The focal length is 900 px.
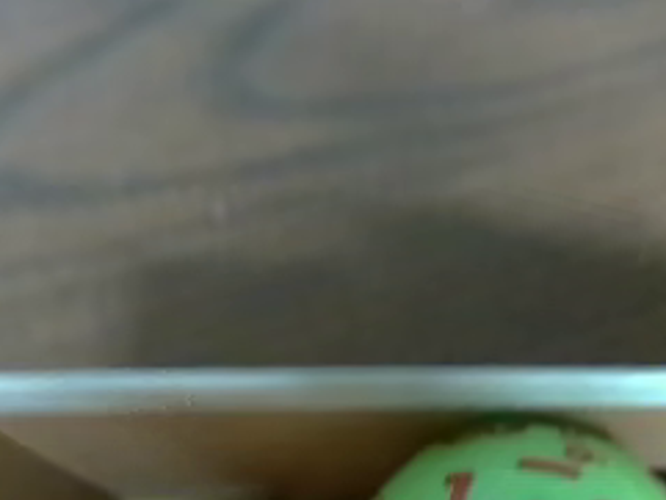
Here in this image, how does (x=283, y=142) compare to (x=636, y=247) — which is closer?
(x=636, y=247)

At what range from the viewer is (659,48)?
0.954 feet

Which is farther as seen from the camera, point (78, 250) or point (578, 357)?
point (78, 250)

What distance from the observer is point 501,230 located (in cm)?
26.7

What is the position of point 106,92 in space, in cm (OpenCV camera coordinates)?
(-6.9, -4.8, 30.0)

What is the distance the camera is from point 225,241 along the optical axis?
10.75 inches

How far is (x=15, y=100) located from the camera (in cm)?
30.1

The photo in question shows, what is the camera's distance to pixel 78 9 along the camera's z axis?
1.033 ft

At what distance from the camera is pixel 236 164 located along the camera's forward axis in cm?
28.5

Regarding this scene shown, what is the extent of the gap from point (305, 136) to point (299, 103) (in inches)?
0.49

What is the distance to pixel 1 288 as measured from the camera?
0.895ft

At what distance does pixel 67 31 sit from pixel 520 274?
0.167 meters

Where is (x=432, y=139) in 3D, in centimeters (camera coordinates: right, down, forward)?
(3.2, -3.4, 28.3)

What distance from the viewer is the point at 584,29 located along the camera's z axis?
0.973 ft

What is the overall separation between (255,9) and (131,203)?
0.079m

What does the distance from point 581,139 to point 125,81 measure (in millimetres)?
145

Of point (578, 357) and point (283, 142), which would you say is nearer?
point (578, 357)

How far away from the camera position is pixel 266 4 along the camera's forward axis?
31.1 centimetres

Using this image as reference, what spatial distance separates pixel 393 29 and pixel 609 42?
0.071m

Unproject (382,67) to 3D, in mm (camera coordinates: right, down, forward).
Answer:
(17, -58, 296)

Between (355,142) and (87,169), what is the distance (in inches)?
3.20
